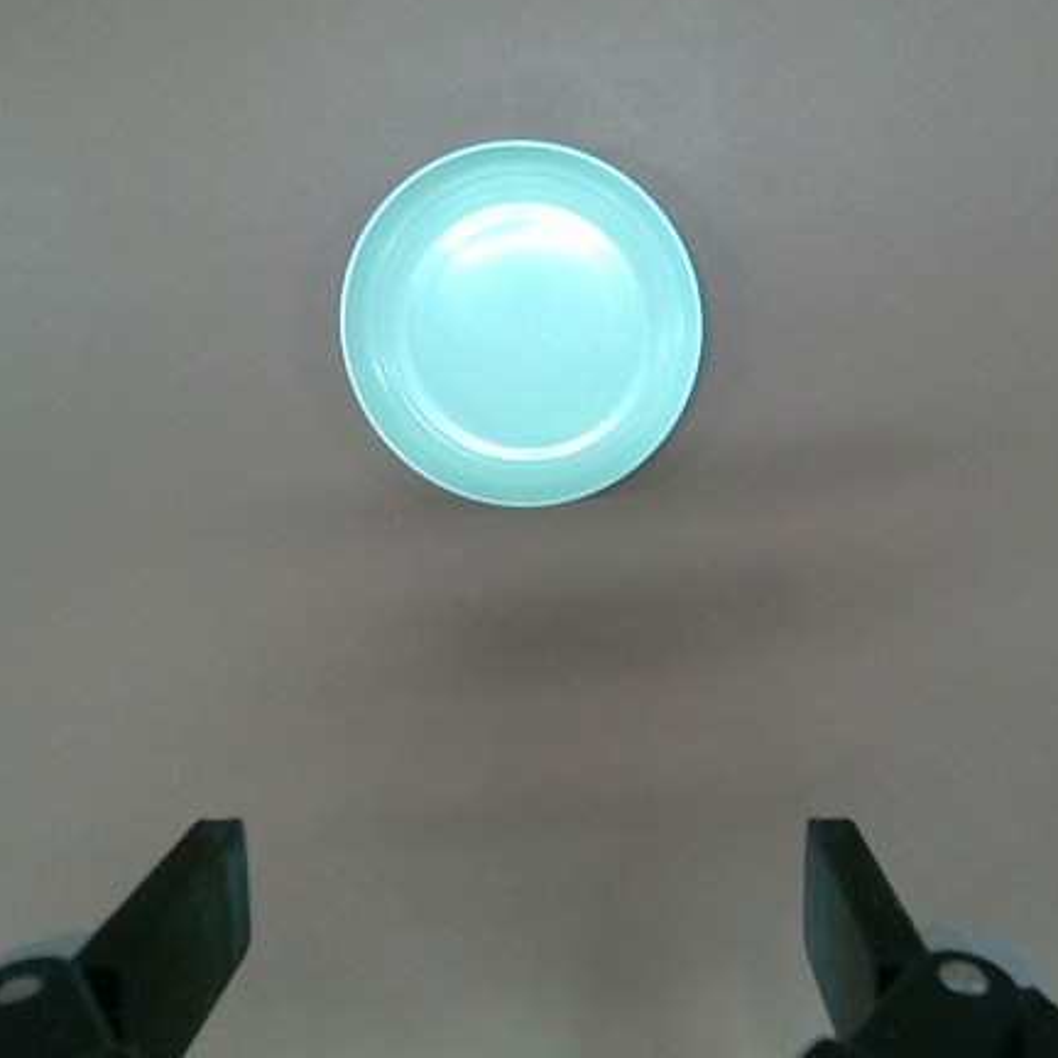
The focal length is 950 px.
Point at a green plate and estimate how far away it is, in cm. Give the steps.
Pixel: (517, 297)
Edges: (521, 143), (521, 505)
Size in the image = 505 - 143 = 362 px
Physical size ≈ 19.6 cm
Distance from the camera = focal length · physical size / size in the image = 950 · 19.6 / 362 = 51.4 cm
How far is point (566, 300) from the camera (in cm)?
53.1
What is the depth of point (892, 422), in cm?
54.7
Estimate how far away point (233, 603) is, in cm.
58.0
